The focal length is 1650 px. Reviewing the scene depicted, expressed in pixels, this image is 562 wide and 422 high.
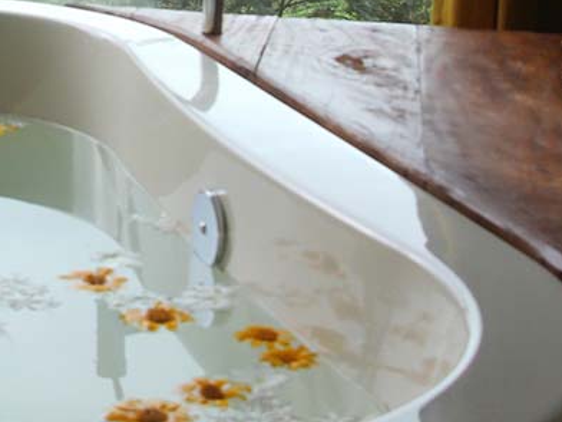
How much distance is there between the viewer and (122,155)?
8.59ft

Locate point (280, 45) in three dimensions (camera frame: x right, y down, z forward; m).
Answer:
(0.00, -0.26, 2.62)

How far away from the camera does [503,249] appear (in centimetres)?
163

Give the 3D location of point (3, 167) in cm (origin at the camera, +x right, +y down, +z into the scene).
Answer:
(-44, -7, 263)

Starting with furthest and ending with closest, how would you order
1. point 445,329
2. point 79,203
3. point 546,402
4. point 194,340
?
point 79,203, point 194,340, point 445,329, point 546,402

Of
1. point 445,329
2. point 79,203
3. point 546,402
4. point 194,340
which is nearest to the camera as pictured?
point 546,402

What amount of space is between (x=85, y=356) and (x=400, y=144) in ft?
1.50

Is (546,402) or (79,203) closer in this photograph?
(546,402)

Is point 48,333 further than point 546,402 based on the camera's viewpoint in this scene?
Yes

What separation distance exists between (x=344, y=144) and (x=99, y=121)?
2.56 feet

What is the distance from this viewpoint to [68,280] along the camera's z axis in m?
2.12

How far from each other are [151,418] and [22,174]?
3.22 ft

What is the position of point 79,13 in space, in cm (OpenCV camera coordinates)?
(-35, -35, 287)

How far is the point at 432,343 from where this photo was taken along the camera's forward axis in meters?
1.58

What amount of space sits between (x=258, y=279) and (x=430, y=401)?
783 mm

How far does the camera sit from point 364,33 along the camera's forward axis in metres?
2.70

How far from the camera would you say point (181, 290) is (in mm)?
2073

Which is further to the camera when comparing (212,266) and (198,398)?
(212,266)

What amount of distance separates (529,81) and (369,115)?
0.30 meters

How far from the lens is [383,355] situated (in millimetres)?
1709

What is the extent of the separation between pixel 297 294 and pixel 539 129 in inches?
15.5

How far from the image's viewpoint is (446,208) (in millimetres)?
1767

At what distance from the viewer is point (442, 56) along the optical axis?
251 centimetres
